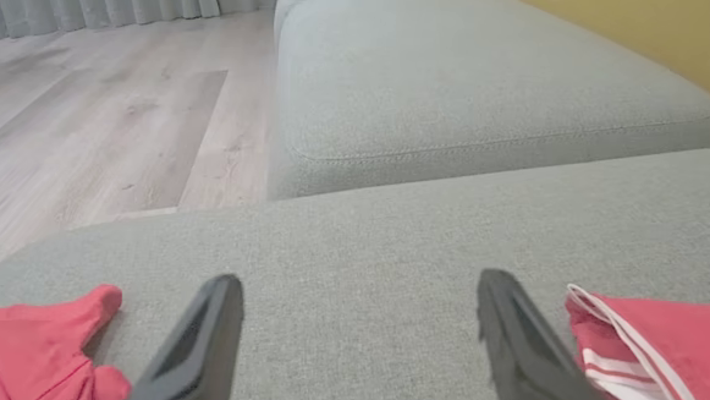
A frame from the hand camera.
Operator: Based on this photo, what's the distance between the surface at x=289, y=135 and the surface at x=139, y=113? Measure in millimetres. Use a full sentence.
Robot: As the crow flies, the surface at x=289, y=135 to the surface at x=139, y=113 is 1430mm.
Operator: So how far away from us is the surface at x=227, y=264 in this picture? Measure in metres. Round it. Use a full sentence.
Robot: The surface at x=227, y=264 sits 0.40m from the camera.
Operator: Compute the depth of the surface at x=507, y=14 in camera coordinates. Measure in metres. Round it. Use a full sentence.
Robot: From where the picture was taken, the surface at x=507, y=14 is about 1.17m away.
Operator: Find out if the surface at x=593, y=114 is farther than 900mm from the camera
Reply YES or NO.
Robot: NO
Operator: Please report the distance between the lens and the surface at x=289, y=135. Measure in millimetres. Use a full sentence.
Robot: The surface at x=289, y=135 appears at a camera distance of 753mm.
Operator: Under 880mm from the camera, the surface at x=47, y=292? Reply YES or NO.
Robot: YES
